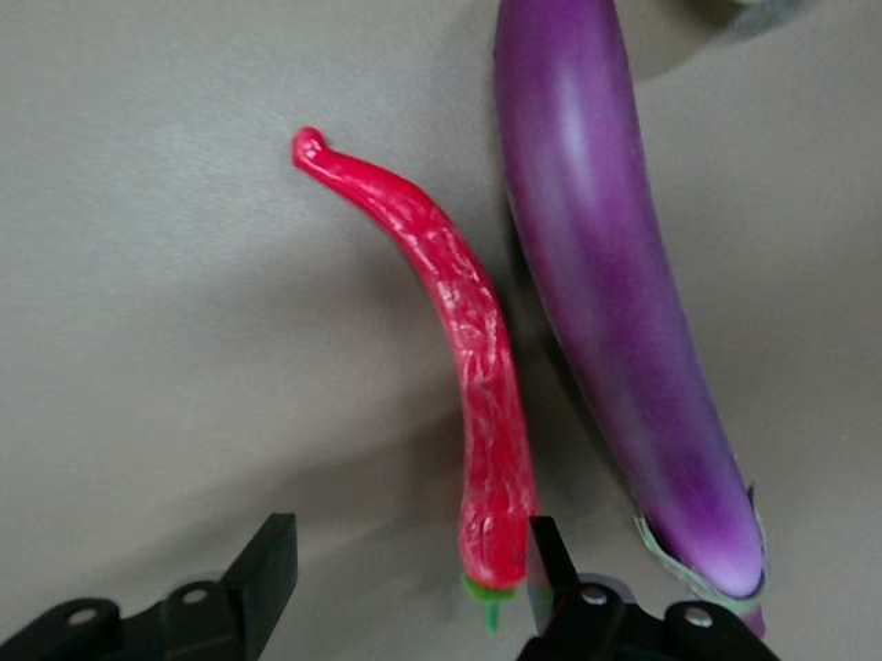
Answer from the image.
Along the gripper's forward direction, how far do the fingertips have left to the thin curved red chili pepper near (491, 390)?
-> 0.7 centimetres
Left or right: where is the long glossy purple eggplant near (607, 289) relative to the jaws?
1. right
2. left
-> 1
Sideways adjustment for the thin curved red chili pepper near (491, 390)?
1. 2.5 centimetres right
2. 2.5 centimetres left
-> 1
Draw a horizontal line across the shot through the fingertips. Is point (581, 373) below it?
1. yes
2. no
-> 2
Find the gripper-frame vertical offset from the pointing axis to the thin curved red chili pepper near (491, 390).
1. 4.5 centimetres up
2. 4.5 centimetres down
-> 1
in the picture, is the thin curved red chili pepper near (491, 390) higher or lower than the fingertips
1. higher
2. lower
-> 1
